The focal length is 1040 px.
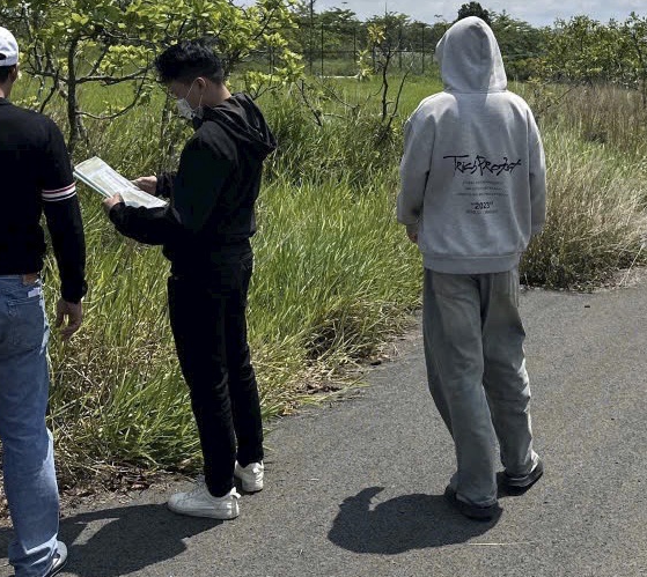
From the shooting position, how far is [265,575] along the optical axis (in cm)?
372

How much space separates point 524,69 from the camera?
2314 cm

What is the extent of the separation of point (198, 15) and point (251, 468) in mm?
3508

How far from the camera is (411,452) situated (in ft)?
16.2

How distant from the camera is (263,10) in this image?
25.5 feet

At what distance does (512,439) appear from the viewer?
14.3ft

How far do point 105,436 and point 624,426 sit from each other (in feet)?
8.28

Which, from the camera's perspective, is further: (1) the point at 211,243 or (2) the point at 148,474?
(2) the point at 148,474

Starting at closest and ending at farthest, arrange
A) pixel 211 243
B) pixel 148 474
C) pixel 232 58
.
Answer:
1. pixel 211 243
2. pixel 148 474
3. pixel 232 58

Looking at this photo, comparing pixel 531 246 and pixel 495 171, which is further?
pixel 531 246

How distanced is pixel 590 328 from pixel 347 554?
12.7 feet

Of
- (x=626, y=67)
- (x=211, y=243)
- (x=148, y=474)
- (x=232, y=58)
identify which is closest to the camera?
(x=211, y=243)

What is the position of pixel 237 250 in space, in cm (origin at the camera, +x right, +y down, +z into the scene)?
(-32, -15, 400)

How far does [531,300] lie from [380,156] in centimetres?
312

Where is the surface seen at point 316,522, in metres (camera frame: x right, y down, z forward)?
(-0.02, 0.93, 4.18)

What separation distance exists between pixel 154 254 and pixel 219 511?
2.42 m

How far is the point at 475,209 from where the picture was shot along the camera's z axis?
404cm

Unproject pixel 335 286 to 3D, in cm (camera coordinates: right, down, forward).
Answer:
(8, -2, 683)

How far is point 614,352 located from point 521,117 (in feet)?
9.71

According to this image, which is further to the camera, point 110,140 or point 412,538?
point 110,140

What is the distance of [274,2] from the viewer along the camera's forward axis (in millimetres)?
7789

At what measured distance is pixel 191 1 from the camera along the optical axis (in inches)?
269

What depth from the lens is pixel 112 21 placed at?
20.9 feet
